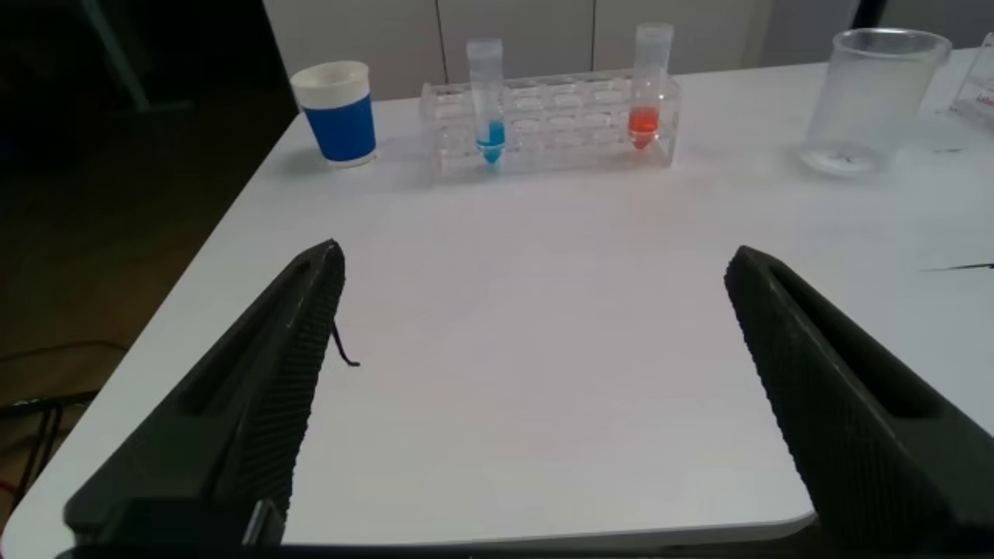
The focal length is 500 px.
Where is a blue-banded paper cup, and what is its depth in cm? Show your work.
Location: (330, 84)
Edges: (327, 62), (340, 164)
Size in the image = √((340 − 327)² + (164 − 62)²) = 103 px
True size ≈ 10.7 cm
Distance = focal length × true size / size in the image = 500 × 10.7 / 103 = 51.9 cm
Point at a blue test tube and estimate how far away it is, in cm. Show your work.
Location: (485, 48)
Edges: (484, 39), (486, 160)
Size in the image = √((486 − 484)² + (160 − 39)²) = 121 px
True size ≈ 10.6 cm
Distance = focal length × true size / size in the image = 500 × 10.6 / 121 = 43.8 cm
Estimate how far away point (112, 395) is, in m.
0.325
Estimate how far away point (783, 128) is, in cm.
53.0
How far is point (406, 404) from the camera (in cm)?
30.2
